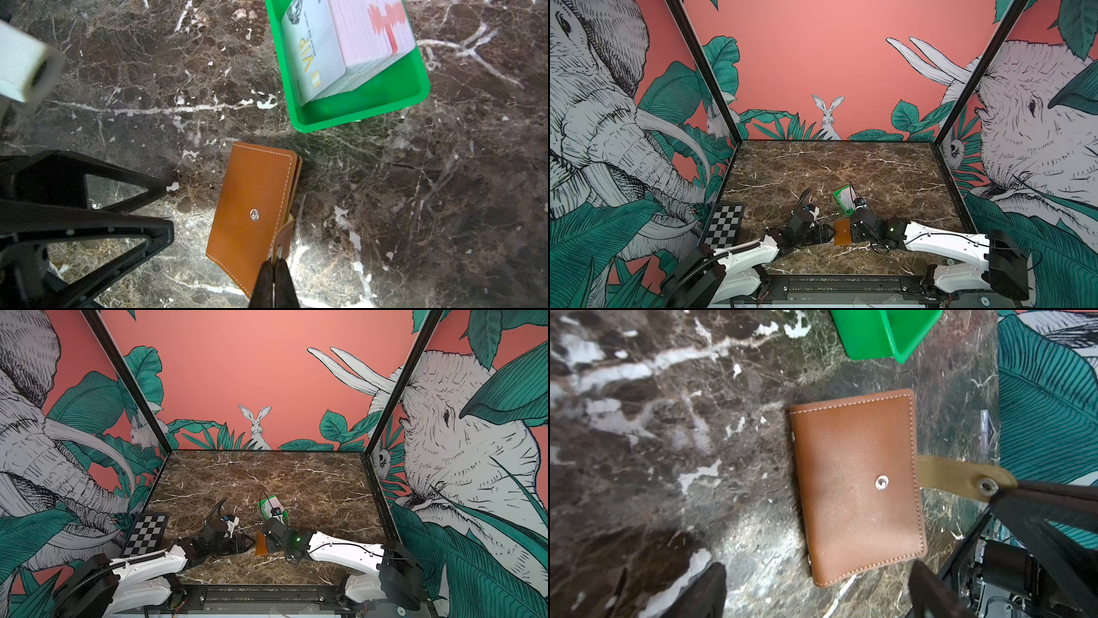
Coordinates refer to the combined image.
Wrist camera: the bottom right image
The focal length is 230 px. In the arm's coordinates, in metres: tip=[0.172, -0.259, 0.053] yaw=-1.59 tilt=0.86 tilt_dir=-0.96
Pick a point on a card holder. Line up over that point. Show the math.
Card holder: at (856, 484)
Spot straight below the gripper: (756, 543)
Offset right in the image ≈ 0.051 m
Offset up in the image ≈ 0.026 m
Image right, in the arm's axes = (cos(yaw), sin(yaw)) = (cos(-1.59), sin(-1.59)) = (-0.019, -1.000)
Image up, in the arm's axes = (-sin(yaw), cos(yaw)) = (1.000, -0.019)
Move = offset right * image right + offset up * image up = 0.051 * (-0.019, -1.000) + 0.026 * (1.000, -0.019) = (0.025, -0.051) m
Goal = tip + move = (0.172, -0.259) + (0.025, -0.051) = (0.197, -0.310) m
Length of the move = sqrt(0.025^2 + (-0.051)^2) = 0.057 m
Lined up already (within 0.02 m)? 0.057 >= 0.02, so no
